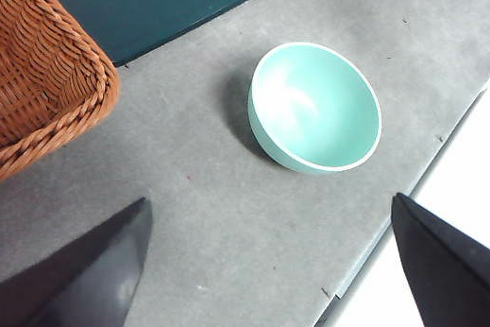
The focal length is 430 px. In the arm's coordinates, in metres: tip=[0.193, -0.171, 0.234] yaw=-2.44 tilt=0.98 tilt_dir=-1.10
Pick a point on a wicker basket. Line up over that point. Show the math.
Wicker basket: pixel (41, 82)
Where the gripper would land: (175, 315)
Error right in the image ≈ -0.121 m
Error up in the image ≈ 0.148 m
Image right, in the arm's axes = (cos(yaw), sin(yaw)) = (cos(-2.44), sin(-2.44)) = (-0.764, -0.645)
Image up, in the arm's axes = (-sin(yaw), cos(yaw)) = (0.645, -0.764)
Move = error right × image right + error up × image up = -0.121 × (-0.764, -0.645) + 0.148 × (0.645, -0.764) = (0.188, -0.035) m
New position = tip + move = (0.193, -0.171) + (0.188, -0.035) = (0.381, -0.206) m
Distance to move = √(0.188² + (-0.035)²) = 0.191 m
Lined up to begin with (within 0.02 m)? 0.191 ≥ 0.02, so no
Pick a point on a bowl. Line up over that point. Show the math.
Bowl: pixel (313, 108)
Where the gripper would land: (175, 315)
Error right in the image ≈ 0.111 m
Error up in the image ≈ 0.187 m
Image right, in the arm's axes = (cos(yaw), sin(yaw)) = (cos(-2.44), sin(-2.44)) = (-0.764, -0.645)
Image up, in the arm's axes = (-sin(yaw), cos(yaw)) = (0.645, -0.764)
Move = error right × image right + error up × image up = 0.111 × (-0.764, -0.645) + 0.187 × (0.645, -0.764) = (0.036, -0.214) m
New position = tip + move = (0.193, -0.171) + (0.036, -0.214) = (0.229, -0.385) m
Distance to move = √(0.036² + (-0.214)²) = 0.217 m
Lined up to begin with (within 0.02 m)? 0.217 ≥ 0.02, so no
